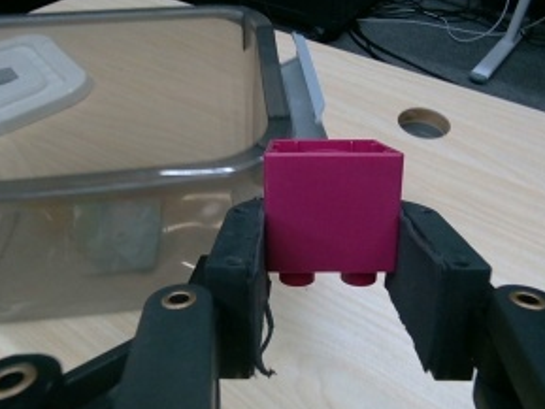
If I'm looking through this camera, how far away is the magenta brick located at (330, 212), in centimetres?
9.2 centimetres
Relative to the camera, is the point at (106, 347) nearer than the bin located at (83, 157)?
yes
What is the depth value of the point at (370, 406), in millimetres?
220 millimetres
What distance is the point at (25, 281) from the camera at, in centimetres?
22.0 centimetres
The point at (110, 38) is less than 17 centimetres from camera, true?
no
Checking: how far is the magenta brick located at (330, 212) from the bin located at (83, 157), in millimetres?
295 millimetres
